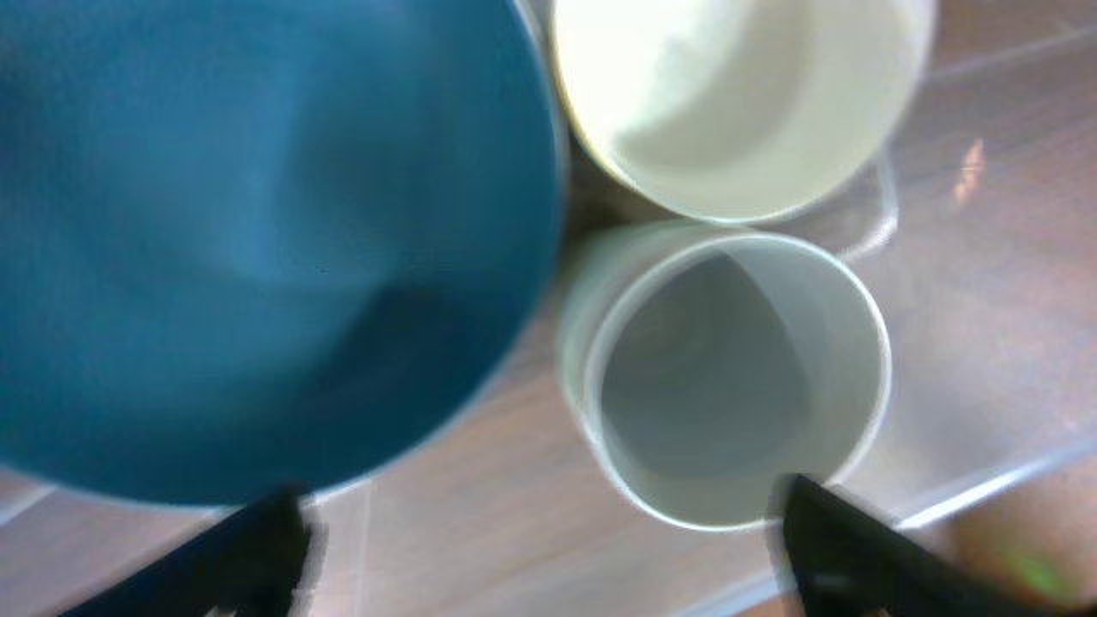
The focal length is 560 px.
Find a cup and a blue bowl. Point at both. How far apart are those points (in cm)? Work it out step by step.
Cup: pixel (737, 96), depth ~ 21.6 cm
Blue bowl: pixel (283, 156), depth ~ 20.2 cm
Difference across the image ~ 17.3 cm
Depth difference = 21.6 - 20.2 = 1.4 cm
Straight-line distance = sqrt(difference across the image**2 + depth difference**2) = sqrt(17.3**2 + 1.4**2) = 17.4 cm
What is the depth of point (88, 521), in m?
0.258
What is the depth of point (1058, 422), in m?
0.313
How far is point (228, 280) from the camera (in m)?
0.206
